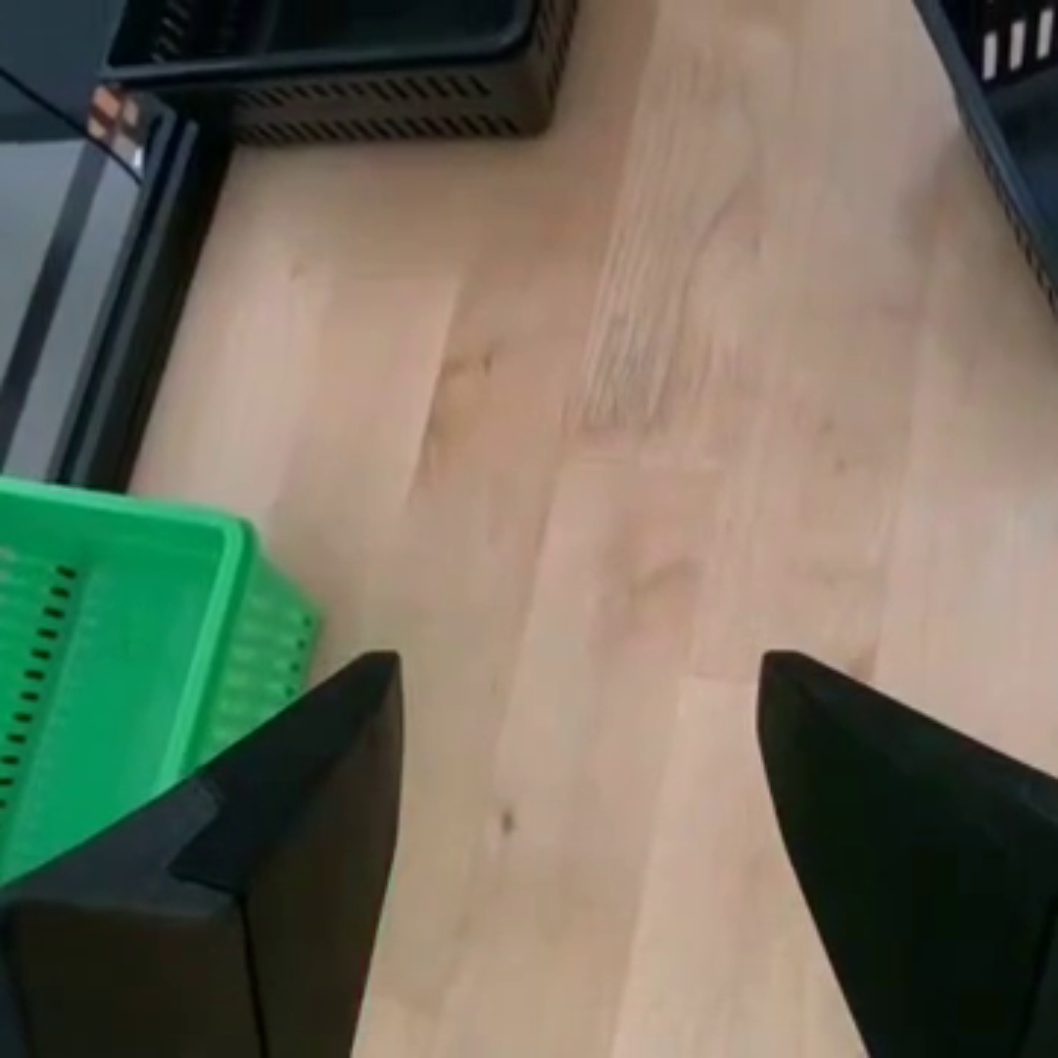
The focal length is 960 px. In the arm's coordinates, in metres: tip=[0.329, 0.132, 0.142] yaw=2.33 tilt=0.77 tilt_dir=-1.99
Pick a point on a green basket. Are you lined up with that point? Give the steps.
Green basket: at (107, 633)
Where the gripper would land if lowered vertically: (744, 802)
Error right in the image ≈ -0.202 m
Error up in the image ≈ 0.060 m
Image right, in the arm's axes = (cos(yaw), sin(yaw)) = (cos(2.33), sin(2.33)) = (-0.688, 0.725)
Image up, in the arm's axes = (-sin(yaw), cos(yaw)) = (-0.725, -0.688)
Move = error right * image right + error up * image up = -0.202 * (-0.688, 0.725) + 0.060 * (-0.725, -0.688) = (0.095, -0.188) m
New position = tip + move = (0.329, 0.132) + (0.095, -0.188) = (0.424, -0.056) m
Length of the move = sqrt(0.095^2 + (-0.188)^2) = 0.211 m
Lined up (within 0.02 m)? 0.211 >= 0.02, so no
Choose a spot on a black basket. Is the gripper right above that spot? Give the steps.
Black basket: at (315, 72)
Where the gripper would land if lowered vertically: (744, 802)
Error right in the image ≈ -0.100 m
Error up in the image ≈ 0.214 m
Image right, in the arm's axes = (cos(yaw), sin(yaw)) = (cos(2.33), sin(2.33)) = (-0.688, 0.725)
Image up, in the arm's axes = (-sin(yaw), cos(yaw)) = (-0.725, -0.688)
Move = error right * image right + error up * image up = -0.100 * (-0.688, 0.725) + 0.214 * (-0.725, -0.688) = (-0.086, -0.220) m
New position = tip + move = (0.329, 0.132) + (-0.086, -0.220) = (0.243, -0.088) m
Length of the move = sqrt((-0.086)^2 + (-0.220)^2) = 0.236 m
Lined up (within 0.02 m)? 0.236 >= 0.02, so no
